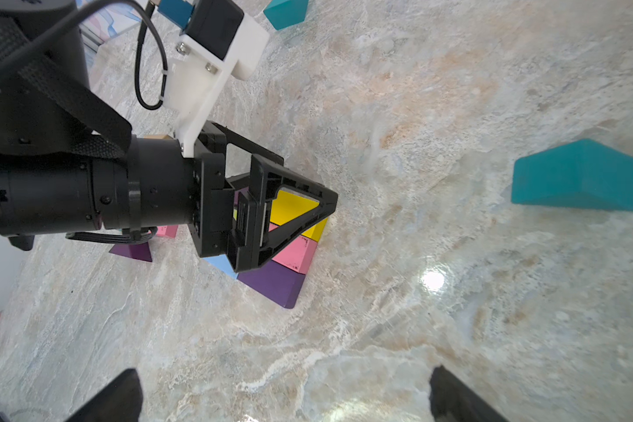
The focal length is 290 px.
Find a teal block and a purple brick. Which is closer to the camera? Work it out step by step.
Teal block: pixel (581, 175), depth ≈ 16.3 cm
Purple brick: pixel (274, 280), depth ≈ 26.1 cm
Comparison: 16.3 < 26.1
Closer: teal block
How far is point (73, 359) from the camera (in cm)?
41.3
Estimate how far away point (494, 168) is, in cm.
20.9
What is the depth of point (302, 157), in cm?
30.1
